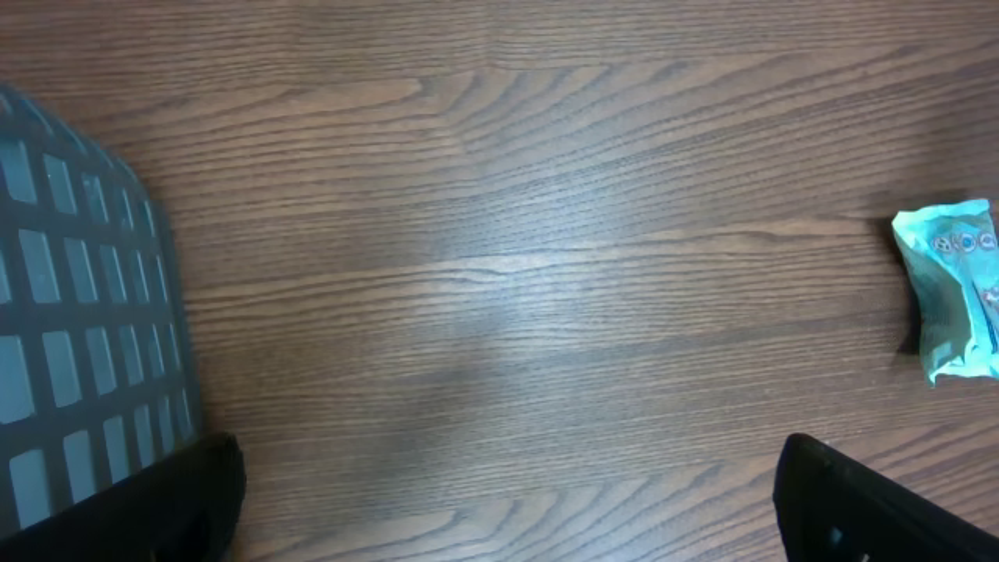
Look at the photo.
distance camera the green packet at (945, 233)
Use millimetres.
The depth is 352 millimetres.

What distance lies between the grey basket at (99, 381) and the tips of the gripper (millimetres)?
I estimate 195 millimetres.

Is the green packet at (945, 233) positioned to the left or right of the gripper in this frame?
Right for the green packet at (945, 233).

